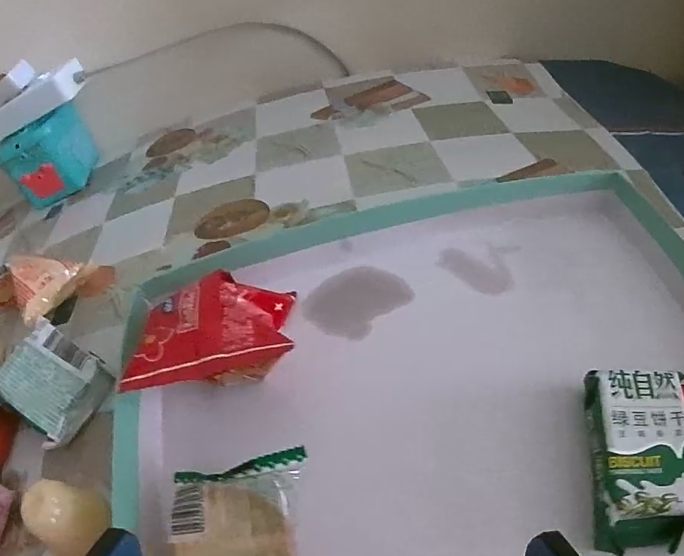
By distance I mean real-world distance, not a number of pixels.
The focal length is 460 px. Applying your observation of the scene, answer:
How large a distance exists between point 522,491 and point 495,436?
2.6 cm

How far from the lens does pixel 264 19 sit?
0.402m

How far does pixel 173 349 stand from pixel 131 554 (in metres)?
0.103

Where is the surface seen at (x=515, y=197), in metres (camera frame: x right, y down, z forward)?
(0.098, -0.050, 0.251)

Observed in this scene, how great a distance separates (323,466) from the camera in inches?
7.03

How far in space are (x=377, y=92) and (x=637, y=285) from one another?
0.943 feet

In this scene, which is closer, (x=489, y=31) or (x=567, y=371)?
(x=567, y=371)

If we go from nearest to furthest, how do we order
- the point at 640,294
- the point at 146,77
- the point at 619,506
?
the point at 619,506 → the point at 640,294 → the point at 146,77

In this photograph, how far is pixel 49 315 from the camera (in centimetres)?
28.7

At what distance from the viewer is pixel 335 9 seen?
0.406 metres

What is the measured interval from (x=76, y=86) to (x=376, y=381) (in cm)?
38.1

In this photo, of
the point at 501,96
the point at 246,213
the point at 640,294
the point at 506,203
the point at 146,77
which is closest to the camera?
the point at 640,294

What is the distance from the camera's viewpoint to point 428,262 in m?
0.249

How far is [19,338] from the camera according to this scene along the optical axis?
28.0cm

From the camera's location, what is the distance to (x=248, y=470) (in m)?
0.166

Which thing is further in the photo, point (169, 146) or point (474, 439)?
point (169, 146)

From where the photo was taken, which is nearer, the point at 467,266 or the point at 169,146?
the point at 467,266

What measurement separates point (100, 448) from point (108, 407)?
0.025m

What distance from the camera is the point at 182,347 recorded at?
178mm

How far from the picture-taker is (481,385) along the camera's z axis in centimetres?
19.3

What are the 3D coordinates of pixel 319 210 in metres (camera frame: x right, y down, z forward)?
(-0.014, -0.045, 0.300)

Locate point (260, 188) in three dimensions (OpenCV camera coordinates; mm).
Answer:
(-58, -67, 331)

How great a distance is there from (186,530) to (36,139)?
0.386 metres
